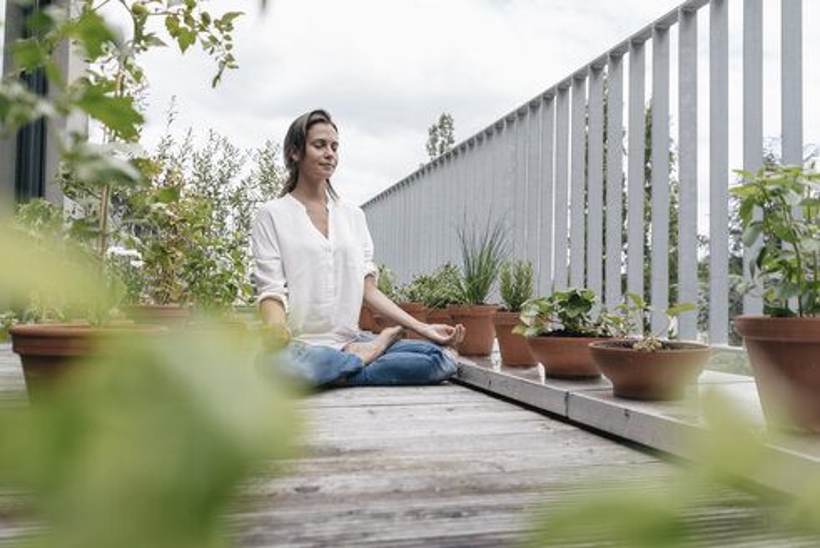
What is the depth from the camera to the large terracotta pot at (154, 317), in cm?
238.1
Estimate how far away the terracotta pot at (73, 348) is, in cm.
128.6
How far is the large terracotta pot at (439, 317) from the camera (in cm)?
370.5
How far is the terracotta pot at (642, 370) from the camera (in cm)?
175.6
